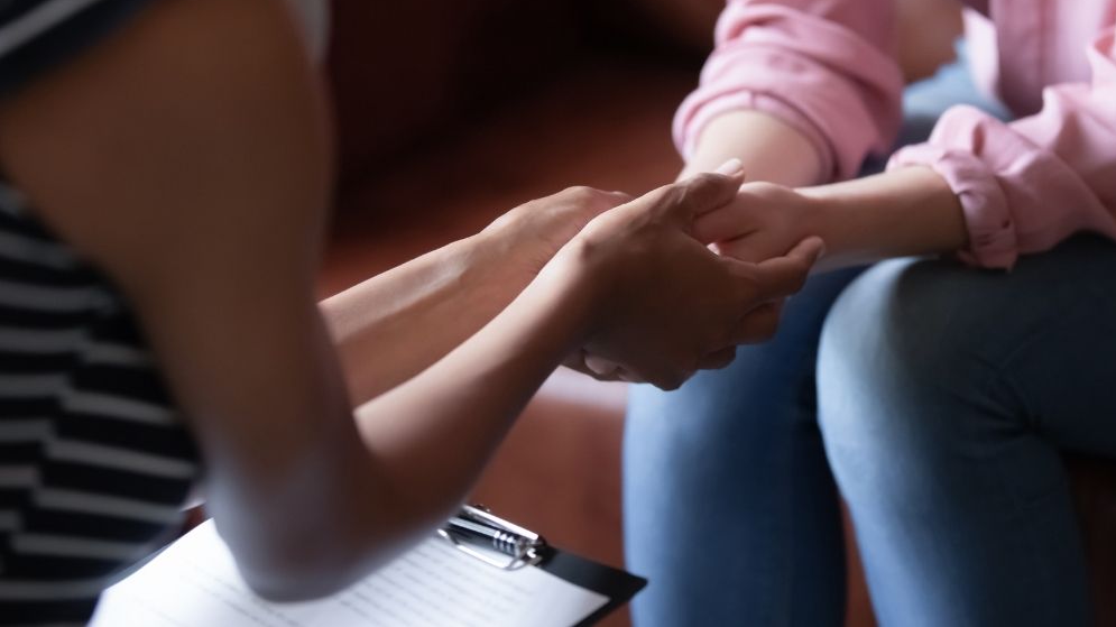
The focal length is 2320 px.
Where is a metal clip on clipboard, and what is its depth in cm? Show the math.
Location: (494, 538)
Opposite edges: (445, 524), (544, 558)
Apparent span = √((544 − 445)² + (558 − 524)²) = 105 px
Actual span ≈ 7.5 cm
Depth = focal length × actual span / apparent span = 2320 × 7.5 / 105 = 165.7 cm
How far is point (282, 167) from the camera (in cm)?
125.4
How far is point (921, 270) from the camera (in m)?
1.841
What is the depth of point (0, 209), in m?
1.240
